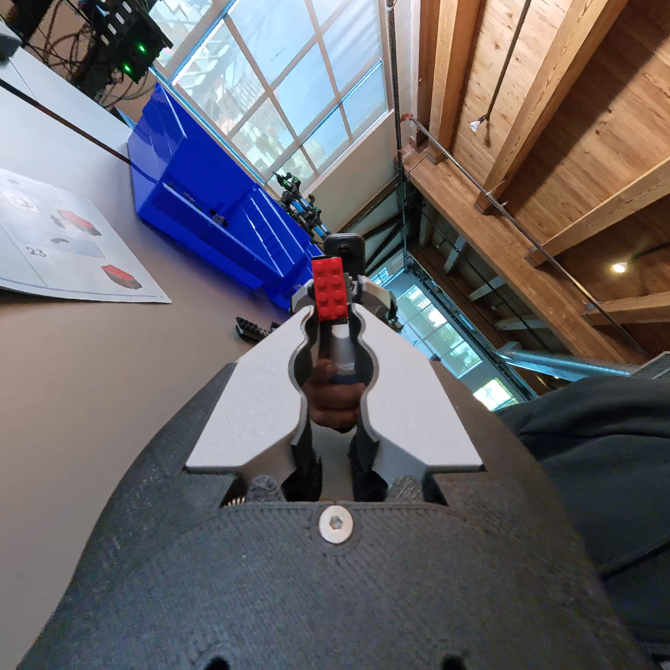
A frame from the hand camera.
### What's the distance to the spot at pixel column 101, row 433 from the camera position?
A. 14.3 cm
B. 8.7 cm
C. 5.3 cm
A

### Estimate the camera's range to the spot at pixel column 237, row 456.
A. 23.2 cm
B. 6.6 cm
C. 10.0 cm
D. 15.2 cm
B

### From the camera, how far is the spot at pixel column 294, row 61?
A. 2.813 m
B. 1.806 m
A

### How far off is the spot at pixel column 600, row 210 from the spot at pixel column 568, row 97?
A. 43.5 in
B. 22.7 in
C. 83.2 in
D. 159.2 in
A

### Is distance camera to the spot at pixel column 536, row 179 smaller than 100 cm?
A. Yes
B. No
B

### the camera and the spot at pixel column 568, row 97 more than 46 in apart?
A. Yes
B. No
A

